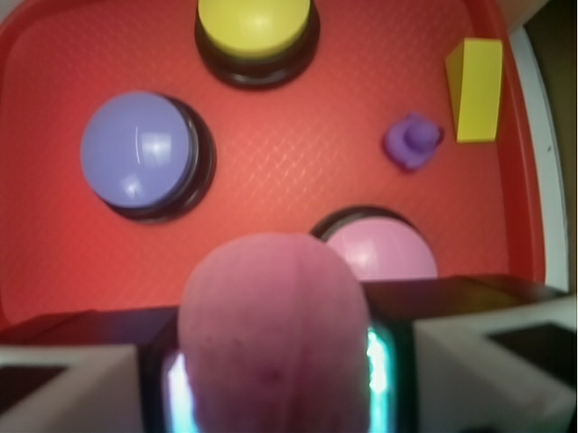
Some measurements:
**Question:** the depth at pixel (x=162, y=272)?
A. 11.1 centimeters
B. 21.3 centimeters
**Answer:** B

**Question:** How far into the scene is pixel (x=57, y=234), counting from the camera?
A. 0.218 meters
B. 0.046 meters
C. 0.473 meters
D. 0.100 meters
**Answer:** A

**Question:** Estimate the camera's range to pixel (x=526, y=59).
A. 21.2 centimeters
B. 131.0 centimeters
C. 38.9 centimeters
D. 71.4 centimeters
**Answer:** A

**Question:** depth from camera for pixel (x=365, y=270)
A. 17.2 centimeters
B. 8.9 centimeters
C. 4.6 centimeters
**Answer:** A

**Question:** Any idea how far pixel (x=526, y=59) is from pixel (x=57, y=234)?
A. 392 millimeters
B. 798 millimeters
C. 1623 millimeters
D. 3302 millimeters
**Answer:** A

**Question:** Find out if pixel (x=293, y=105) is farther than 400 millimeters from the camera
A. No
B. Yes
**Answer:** A

